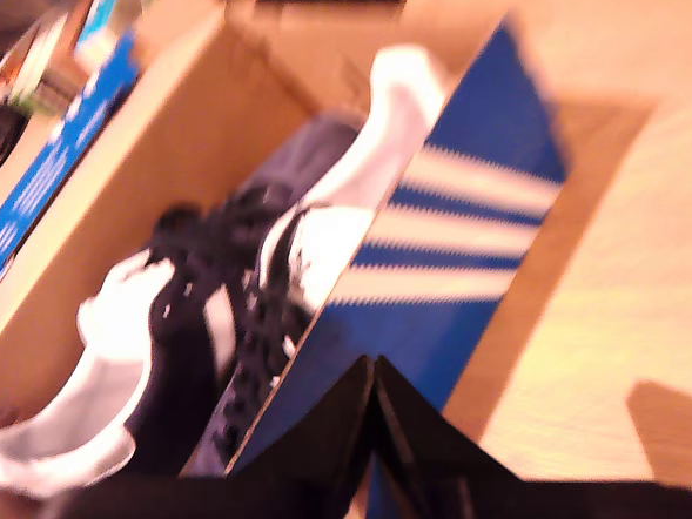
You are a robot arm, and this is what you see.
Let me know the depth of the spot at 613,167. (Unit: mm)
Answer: 270mm
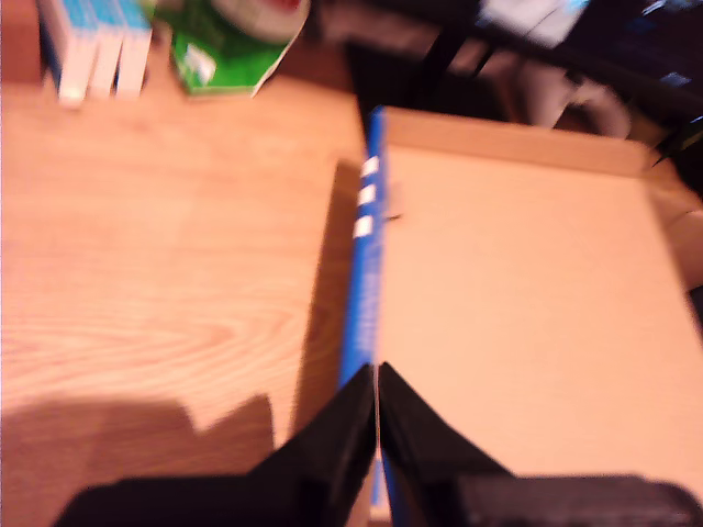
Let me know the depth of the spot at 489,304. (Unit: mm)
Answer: 284mm
